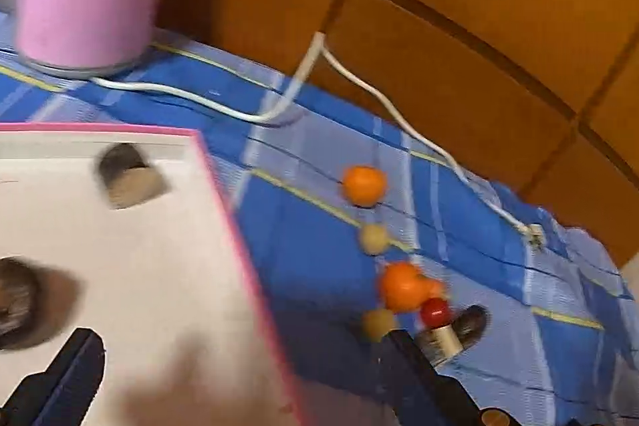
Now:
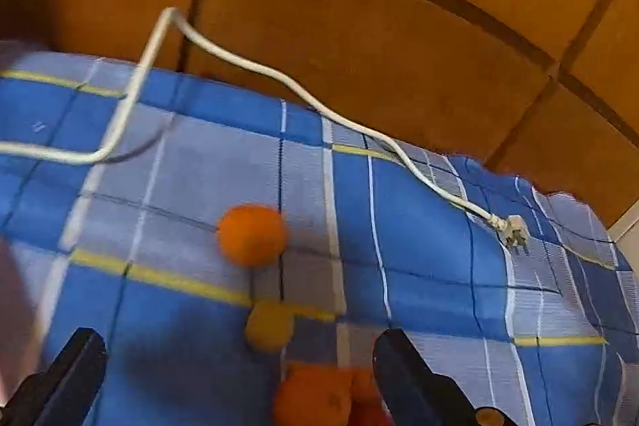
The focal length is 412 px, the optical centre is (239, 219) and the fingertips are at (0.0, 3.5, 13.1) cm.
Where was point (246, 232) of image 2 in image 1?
[365, 181]
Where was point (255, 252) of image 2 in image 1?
[368, 193]
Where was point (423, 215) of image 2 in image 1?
[469, 209]
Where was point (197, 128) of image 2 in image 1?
[321, 120]
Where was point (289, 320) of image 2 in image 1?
[384, 242]
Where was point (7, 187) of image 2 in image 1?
[200, 122]
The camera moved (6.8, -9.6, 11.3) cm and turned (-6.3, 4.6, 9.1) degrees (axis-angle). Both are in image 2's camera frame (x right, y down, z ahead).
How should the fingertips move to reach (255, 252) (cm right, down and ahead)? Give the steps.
Match in image 1: (368, 193)
Lens distortion: small
Corrected for the turn = (368, 193) rotated by (6.3, -4.6, -9.1) degrees = (325, 131)
Shift in y = 131 - 252 = -121 px
Pixels from centre = 131 - 219 = -88 px
Depth = (focal length · move down - pixels from centre · move ahead) / shift = (412 · (-9.6) - (-88) · 11.3) / (-121) = (-3955.2 - (-994.4)) / (-121) = -2960.8 / (-121) = 24.5 cm
Right of the camera = (x - centre x) · depth / focal length = (255 - 239) · 24.5 / 412 = 1.0 cm
Down from the camera = (y - centre y) · depth / focal length = (252 - 219) · 24.5 / 412 = 2.0 cm
Offset = (right, down, depth) - fingertips = (1.0, 2.0, 24.5) - (0.0, 3.5, 13.1) = (1.0, -1.5, 11.4) cm
Would the fingertips close on that exact spot? no
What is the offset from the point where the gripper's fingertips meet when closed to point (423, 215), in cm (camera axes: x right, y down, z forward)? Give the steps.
Match in image 1: (469, 209)
Lens distortion: too large to triangulate
Depth ≈ 32.4 cm
Right of the camera ≈ 15.5 cm
Down from the camera ≈ -0.3 cm
Offset = (right, down, depth) - fingertips = (15.5, -0.3, 32.4) - (0.0, 3.5, 13.1) = (15.5, -3.8, 19.3) cm
Would the fingertips close on that exact spot? no
